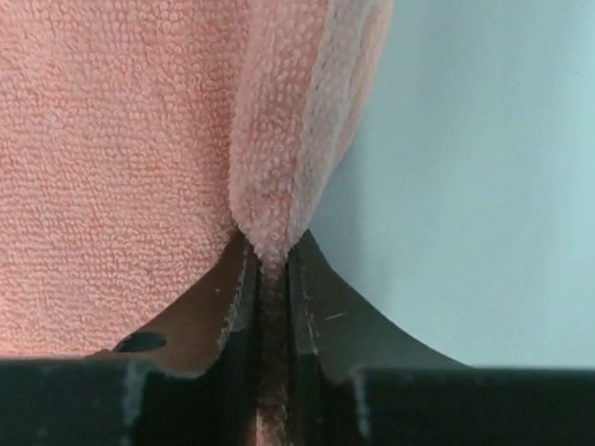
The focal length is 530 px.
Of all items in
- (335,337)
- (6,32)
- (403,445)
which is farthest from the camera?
(6,32)

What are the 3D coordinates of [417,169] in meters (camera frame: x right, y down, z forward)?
(0.029, -0.013, 0.132)

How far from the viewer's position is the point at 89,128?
5.20 inches

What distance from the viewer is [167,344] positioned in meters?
0.074

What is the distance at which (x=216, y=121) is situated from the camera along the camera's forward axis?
12.9 cm

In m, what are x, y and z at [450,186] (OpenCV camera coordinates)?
(0.038, -0.009, 0.133)

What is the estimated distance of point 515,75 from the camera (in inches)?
4.98

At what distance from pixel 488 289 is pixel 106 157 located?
105 millimetres

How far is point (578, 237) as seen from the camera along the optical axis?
136 millimetres

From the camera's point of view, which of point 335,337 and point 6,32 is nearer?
point 335,337

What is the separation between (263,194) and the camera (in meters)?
0.117

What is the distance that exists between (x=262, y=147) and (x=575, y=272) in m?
0.088

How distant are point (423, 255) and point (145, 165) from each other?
0.247 ft

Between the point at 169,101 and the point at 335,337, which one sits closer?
the point at 335,337

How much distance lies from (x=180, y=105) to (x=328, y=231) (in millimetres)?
49

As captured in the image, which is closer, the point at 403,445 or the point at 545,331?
the point at 403,445

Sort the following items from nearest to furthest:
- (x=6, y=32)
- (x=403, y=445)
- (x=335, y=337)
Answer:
(x=403, y=445)
(x=335, y=337)
(x=6, y=32)

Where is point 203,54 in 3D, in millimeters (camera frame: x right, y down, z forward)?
(-23, -40, 126)

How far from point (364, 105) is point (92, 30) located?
6.7 centimetres

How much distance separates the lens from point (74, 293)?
14.6cm

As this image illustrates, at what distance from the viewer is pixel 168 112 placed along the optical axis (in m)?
0.130

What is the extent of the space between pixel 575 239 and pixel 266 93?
3.41 inches

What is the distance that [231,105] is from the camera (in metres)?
0.128
